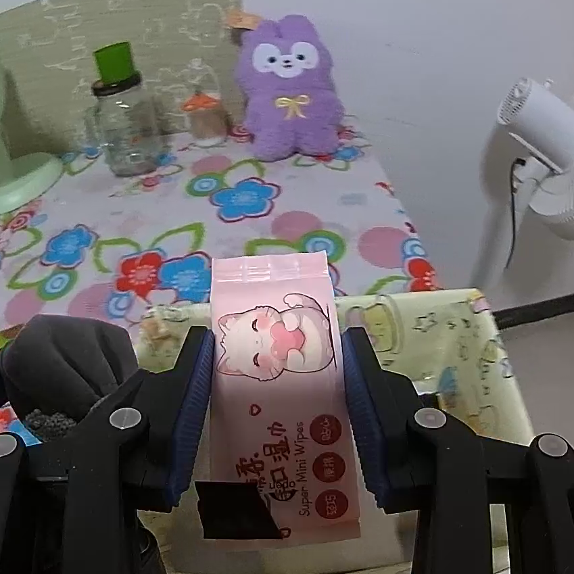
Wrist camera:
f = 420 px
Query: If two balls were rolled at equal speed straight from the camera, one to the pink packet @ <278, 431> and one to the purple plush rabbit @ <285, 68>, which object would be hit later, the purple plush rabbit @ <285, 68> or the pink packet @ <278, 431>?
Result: the purple plush rabbit
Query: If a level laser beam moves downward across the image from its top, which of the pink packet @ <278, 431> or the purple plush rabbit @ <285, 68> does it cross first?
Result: the purple plush rabbit
